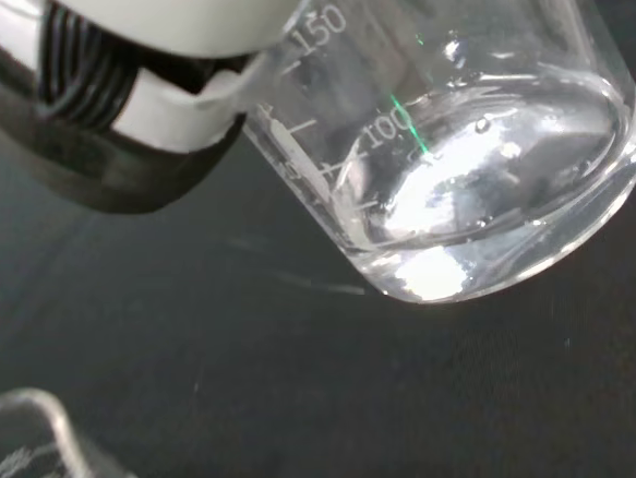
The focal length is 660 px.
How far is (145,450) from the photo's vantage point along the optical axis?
0.32m

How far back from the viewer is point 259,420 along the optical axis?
0.990 feet

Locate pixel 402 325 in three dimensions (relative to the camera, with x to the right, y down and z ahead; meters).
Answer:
(0.039, 0.041, 0.311)

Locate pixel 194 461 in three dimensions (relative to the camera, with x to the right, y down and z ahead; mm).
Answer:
(-55, 100, 299)

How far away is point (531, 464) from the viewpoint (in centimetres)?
24.0

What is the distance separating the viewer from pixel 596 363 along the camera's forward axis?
26.0cm

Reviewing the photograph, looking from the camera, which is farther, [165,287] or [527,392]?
[165,287]

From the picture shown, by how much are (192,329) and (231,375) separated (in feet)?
0.17

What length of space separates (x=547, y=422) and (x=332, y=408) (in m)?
0.09

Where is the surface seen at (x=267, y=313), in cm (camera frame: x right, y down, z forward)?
(-2.7, 4.0, 35.3)

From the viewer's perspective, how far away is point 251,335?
1.133 ft

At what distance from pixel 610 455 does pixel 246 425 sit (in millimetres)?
151

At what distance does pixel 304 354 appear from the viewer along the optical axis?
32.1 cm

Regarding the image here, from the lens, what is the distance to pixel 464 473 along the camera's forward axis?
0.25 meters

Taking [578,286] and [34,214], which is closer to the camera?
[578,286]

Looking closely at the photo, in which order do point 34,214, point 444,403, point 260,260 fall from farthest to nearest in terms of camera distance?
point 34,214
point 260,260
point 444,403

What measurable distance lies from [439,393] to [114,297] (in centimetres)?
23.0

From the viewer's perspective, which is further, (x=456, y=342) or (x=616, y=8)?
(x=616, y=8)

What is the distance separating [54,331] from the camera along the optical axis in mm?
417

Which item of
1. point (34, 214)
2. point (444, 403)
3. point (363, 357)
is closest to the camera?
point (444, 403)

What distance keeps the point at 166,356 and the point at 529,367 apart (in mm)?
190

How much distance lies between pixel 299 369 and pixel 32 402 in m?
0.13

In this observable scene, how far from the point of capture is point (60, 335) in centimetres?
41.1
